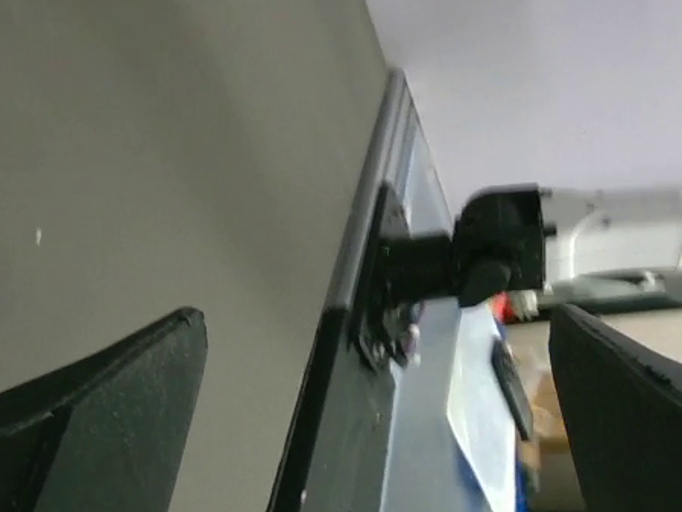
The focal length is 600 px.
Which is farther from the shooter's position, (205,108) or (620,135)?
(620,135)

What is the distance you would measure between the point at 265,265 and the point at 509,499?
0.64 metres

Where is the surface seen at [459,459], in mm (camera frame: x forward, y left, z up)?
(724, -146, -249)

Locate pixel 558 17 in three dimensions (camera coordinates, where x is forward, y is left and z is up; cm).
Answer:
(65.5, -24.7, 27.1)

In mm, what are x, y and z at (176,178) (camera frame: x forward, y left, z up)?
(285, 77, 37)

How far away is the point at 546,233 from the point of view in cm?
45.0

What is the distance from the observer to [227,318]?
310 millimetres

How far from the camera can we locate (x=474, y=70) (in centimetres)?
71.7

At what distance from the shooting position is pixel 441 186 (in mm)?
853

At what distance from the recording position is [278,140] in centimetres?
39.2

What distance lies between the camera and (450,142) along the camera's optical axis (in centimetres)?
79.7

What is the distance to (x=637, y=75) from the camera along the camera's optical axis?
2.255 feet

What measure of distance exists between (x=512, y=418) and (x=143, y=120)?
830mm

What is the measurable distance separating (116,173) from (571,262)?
0.35 m

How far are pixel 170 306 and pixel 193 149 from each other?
8.2 cm

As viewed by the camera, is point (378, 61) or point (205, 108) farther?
point (378, 61)

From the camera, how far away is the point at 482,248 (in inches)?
18.27

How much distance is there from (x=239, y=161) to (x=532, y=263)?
24.5cm

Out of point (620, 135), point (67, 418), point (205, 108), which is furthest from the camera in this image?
point (620, 135)

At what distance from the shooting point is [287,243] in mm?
386

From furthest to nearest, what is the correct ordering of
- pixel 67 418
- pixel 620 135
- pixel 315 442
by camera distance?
1. pixel 620 135
2. pixel 315 442
3. pixel 67 418

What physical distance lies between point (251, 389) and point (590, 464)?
0.23 m
